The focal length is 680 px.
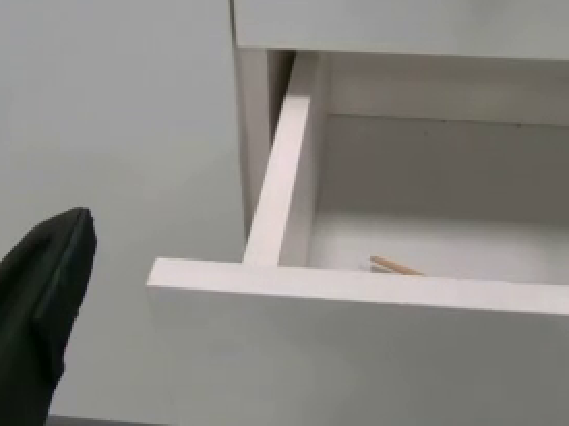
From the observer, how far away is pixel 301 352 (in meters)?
0.294

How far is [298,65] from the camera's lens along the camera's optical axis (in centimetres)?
50.6

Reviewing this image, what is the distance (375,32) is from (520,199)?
247 mm

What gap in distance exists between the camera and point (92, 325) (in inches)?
24.71

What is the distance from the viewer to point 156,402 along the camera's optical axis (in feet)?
2.253

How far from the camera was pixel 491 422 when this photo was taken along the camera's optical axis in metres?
0.311

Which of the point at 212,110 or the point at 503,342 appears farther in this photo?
the point at 212,110

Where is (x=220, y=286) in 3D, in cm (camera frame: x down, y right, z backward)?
(3.1, -2.6, -27.9)

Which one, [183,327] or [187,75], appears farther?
[187,75]

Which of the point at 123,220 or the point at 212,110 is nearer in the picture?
the point at 212,110

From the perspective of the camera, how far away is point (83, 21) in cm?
45.7

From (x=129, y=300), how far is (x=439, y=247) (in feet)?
0.898

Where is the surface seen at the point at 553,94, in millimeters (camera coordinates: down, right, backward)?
(-116, 265, -670)

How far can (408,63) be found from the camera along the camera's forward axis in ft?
2.190

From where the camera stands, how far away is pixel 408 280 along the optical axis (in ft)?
0.920

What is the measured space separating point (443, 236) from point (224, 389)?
307 mm

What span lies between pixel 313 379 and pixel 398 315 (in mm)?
55

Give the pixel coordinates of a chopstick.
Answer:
(385, 263)
